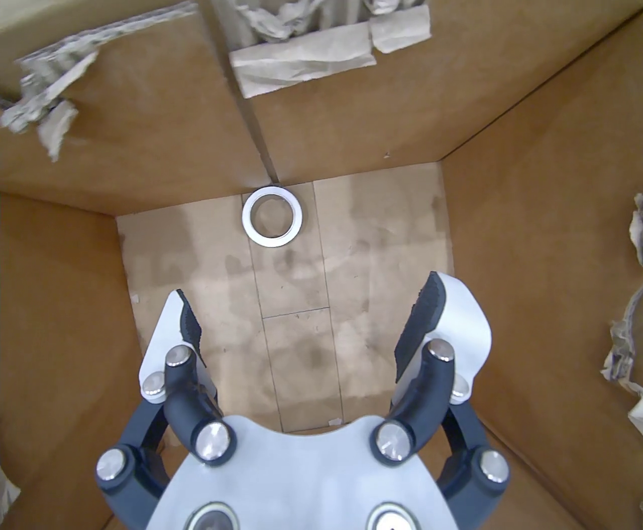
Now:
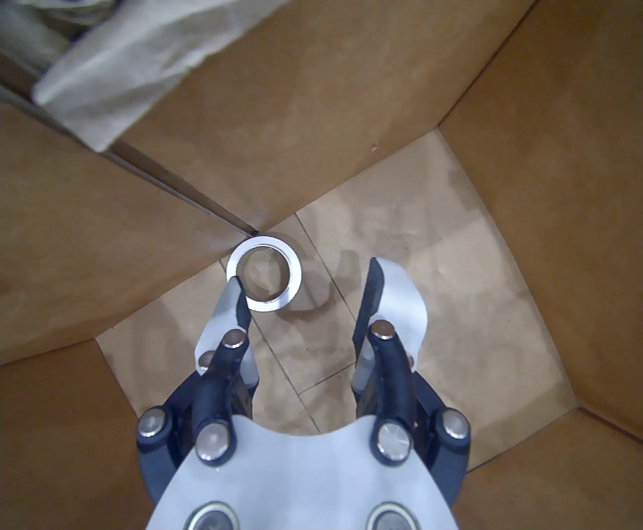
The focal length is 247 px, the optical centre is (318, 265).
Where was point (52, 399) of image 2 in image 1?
[75, 246]
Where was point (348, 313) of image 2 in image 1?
[322, 273]
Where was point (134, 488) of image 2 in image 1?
[109, 338]
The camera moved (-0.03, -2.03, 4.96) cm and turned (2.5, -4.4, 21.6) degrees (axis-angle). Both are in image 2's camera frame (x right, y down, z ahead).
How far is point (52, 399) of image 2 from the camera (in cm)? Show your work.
In image 1: (75, 246)
Lens distortion: too large to triangulate
Depth: about 13.0 cm
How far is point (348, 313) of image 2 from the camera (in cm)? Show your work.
In image 1: (322, 273)
Lens distortion: small
Corrected for the turn = (322, 273) rotated by (-2.5, 4.4, -21.6) degrees = (345, 278)
Shift in y = 278 - 313 = -35 px
Pixels from centre = 278 - 265 = 13 px
Depth = (focal length * move down - pixels from centre * move ahead) / shift = (247 * (-2.03) - 13 * 4.96) / (-35) = (-501.41 - 64.48) / (-35) = -565.89 / (-35) = 16.2 cm
